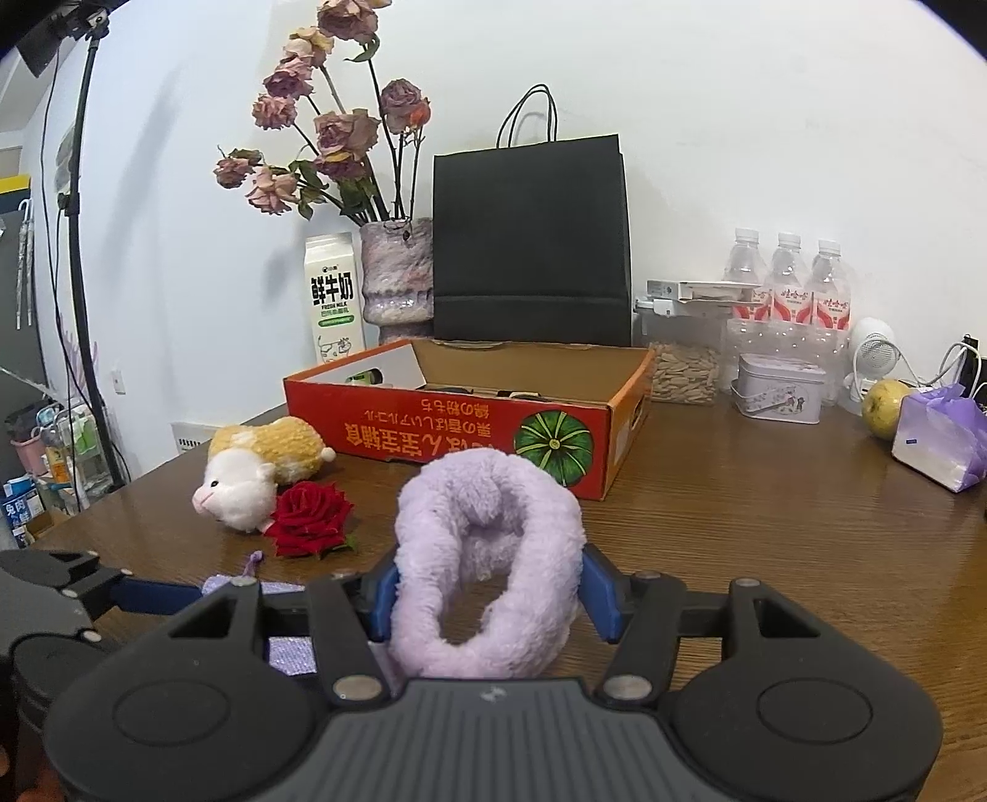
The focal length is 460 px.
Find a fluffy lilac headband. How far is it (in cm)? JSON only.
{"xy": [481, 513], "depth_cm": 14.0}
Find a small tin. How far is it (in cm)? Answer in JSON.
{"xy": [772, 388], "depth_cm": 44.8}
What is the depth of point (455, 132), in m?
0.587
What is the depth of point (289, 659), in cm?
18.1
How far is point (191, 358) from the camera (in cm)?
97.9
